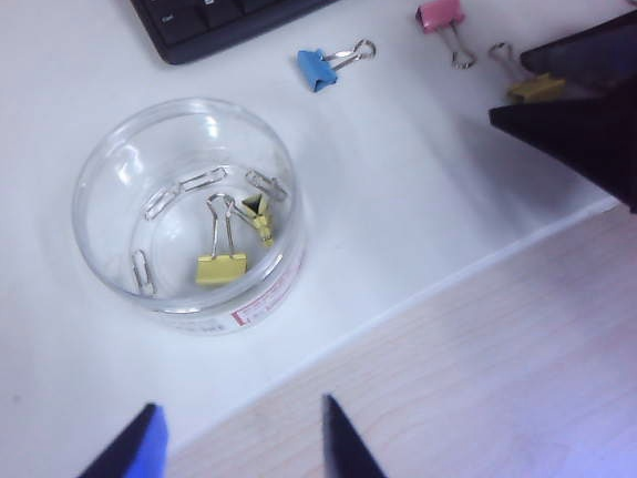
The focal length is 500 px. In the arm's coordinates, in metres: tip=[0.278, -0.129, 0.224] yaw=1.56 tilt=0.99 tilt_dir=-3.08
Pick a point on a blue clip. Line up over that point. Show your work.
Blue clip: pixel (320, 73)
Spot straight below the gripper: (314, 457)
Gap right in the image ≈ 0.009 m
Gap up in the image ≈ 0.207 m
Image right, in the arm's axes = (cos(yaw), sin(yaw)) = (cos(1.56), sin(1.56)) = (0.011, 1.000)
Image up, in the arm's axes = (-sin(yaw), cos(yaw)) = (-1.000, 0.011)
Move = gap right × image right + gap up × image up = 0.009 × (0.011, 1.000) + 0.207 × (-1.000, 0.011) = (-0.207, 0.011) m
Target = tip + move = (0.278, -0.129) + (-0.207, 0.011) = (0.071, -0.118) m
Length of the move = √((-0.207)² + 0.011²) = 0.207 m
Already lined up (within 0.02 m)? 0.207 ≥ 0.02, so no
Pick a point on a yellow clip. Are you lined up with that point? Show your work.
Yellow clip: pixel (544, 87)
Spot straight below the gripper: (314, 457)
Gap right in the image ≈ 0.137 m
Gap up in the image ≈ 0.191 m
Image right, in the arm's axes = (cos(yaw), sin(yaw)) = (cos(1.56), sin(1.56)) = (0.011, 1.000)
Image up, in the arm's axes = (-sin(yaw), cos(yaw)) = (-1.000, 0.011)
Move = gap right × image right + gap up × image up = 0.137 × (0.011, 1.000) + 0.191 × (-1.000, 0.011) = (-0.189, 0.139) m
Target = tip + move = (0.278, -0.129) + (-0.189, 0.139) = (0.089, 0.010) m
Length of the move = √((-0.189)² + 0.139²) = 0.235 m
Lined up (within 0.02 m)? 0.235 ≥ 0.02, so no
